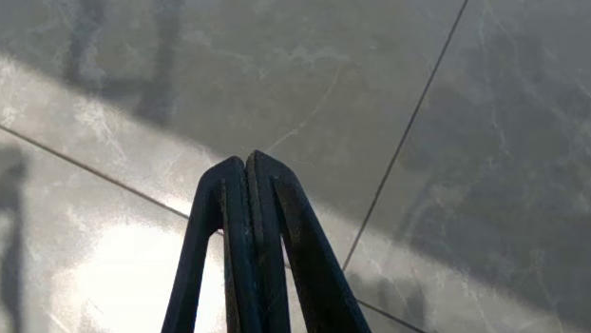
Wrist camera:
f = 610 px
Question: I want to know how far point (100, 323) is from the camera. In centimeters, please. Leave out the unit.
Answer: 60.6

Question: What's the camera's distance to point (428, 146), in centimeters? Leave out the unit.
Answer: 67.3

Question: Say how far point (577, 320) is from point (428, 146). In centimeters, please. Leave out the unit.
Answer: 22.7

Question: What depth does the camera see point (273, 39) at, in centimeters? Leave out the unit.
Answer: 68.4

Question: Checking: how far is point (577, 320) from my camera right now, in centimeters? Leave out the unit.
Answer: 65.3

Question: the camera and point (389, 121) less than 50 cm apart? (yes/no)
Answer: No

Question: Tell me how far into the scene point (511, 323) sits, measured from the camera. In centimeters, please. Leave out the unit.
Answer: 64.4

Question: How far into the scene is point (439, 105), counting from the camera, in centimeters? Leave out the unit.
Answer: 68.3

